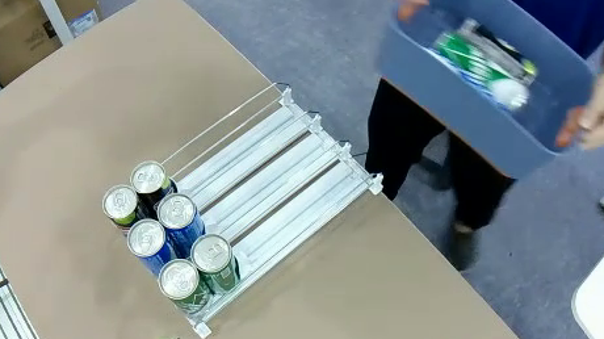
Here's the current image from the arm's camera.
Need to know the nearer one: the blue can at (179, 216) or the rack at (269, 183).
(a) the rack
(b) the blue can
b

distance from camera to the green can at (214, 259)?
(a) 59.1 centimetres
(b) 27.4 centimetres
a

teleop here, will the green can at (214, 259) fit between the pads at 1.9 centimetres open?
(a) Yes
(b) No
b

